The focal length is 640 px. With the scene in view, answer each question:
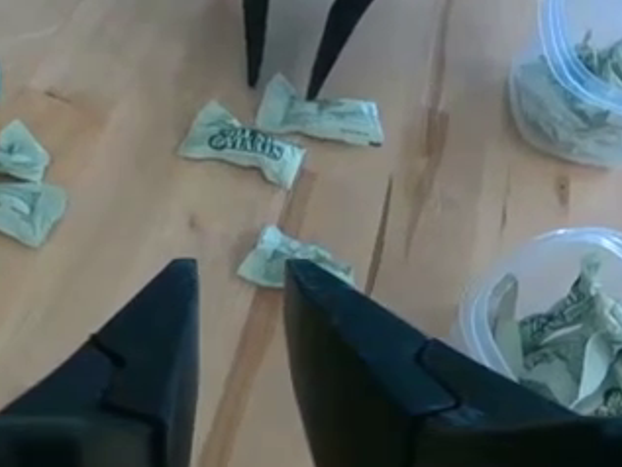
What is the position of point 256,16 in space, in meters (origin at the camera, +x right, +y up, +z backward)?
(-0.026, 0.102, -0.295)

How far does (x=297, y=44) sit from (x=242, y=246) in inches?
4.85

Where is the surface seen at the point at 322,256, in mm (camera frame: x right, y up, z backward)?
(4, -9, -271)

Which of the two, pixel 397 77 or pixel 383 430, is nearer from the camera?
pixel 383 430

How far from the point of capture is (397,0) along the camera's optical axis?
37.1 centimetres

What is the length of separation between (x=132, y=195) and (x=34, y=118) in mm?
59

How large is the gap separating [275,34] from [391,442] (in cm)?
29.1

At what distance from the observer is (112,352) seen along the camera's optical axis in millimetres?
70

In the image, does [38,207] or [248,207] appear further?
[248,207]

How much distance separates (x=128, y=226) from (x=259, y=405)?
0.289ft

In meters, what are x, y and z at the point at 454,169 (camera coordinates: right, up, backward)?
(0.067, 0.031, -0.324)

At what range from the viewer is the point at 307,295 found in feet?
0.314

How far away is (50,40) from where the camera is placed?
28.9 cm

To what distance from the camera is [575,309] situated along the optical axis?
0.817 feet

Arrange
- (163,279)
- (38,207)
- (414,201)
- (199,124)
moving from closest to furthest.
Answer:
(163,279) → (38,207) → (199,124) → (414,201)

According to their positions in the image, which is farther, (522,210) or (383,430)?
(522,210)

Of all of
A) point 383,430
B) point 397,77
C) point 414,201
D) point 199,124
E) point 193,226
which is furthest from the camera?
point 397,77

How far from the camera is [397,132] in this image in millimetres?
325

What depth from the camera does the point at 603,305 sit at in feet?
0.800

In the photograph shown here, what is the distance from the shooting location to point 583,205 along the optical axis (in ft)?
1.106

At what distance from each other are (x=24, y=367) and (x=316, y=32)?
22.4cm

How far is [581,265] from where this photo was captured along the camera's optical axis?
25.7 cm

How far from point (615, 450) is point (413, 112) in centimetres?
30.0
